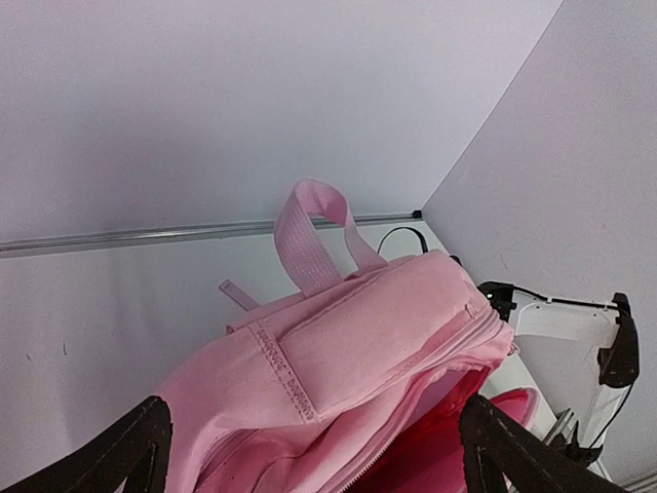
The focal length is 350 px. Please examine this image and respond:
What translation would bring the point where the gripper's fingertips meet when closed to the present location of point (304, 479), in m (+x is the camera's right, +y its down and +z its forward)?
(-0.008, 0.060, 0.044)

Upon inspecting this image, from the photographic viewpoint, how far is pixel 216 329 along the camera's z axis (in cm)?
55.0

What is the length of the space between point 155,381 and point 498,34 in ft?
3.10

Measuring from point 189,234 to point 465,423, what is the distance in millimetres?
661

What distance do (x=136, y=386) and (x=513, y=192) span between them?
92.7cm

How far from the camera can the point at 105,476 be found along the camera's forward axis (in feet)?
0.17

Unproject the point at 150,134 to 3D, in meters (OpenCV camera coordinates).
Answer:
(-0.270, -0.169, 0.496)

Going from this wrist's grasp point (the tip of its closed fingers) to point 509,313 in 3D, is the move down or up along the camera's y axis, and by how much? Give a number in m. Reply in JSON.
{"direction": "down", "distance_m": 0.056}

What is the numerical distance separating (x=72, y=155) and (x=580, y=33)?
109.1 cm

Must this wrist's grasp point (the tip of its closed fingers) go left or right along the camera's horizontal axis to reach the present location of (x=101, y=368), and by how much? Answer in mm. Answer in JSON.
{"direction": "left", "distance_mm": 323}

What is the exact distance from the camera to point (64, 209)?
506 millimetres

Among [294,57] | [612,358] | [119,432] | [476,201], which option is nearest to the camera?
[119,432]

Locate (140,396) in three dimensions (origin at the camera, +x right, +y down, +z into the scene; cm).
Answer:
(-25.8, 22.5, 42.2)

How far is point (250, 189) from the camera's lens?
27.25 inches

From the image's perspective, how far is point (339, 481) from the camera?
0.465ft

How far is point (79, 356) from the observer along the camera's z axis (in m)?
0.42

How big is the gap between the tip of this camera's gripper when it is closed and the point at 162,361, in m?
0.47

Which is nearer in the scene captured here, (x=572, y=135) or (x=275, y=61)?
(x=275, y=61)

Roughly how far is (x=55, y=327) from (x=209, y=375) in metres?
0.47

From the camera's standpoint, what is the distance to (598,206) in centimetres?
62.3

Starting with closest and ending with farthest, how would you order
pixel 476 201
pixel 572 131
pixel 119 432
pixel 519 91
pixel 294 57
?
pixel 119 432
pixel 294 57
pixel 572 131
pixel 519 91
pixel 476 201

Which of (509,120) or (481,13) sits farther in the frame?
(509,120)

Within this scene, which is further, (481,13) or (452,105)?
(452,105)

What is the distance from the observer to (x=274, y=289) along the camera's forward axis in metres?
0.65

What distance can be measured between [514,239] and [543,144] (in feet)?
0.85

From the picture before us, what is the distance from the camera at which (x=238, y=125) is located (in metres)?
0.56

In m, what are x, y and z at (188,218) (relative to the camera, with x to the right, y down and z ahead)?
(-0.265, -0.044, 0.672)
